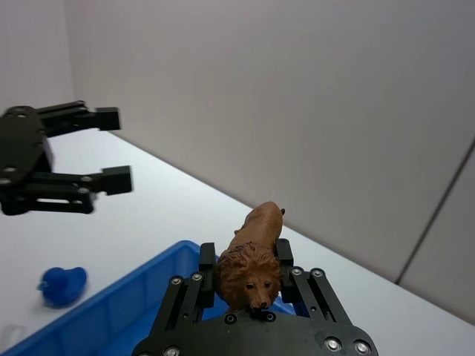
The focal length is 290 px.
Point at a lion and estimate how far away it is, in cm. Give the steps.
Location: (249, 259)
Endpoints: (221, 255), (277, 257)
Apparent size = sqrt((277 - 221)^2 + (257 - 255)^2) = 56 px
Physical size: about 2.9 cm
Depth = focal length * physical size / apparent size = 290 * 2.9 / 56 = 15.0 cm
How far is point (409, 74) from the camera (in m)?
0.372
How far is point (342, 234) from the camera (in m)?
0.495
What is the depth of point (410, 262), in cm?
43.8
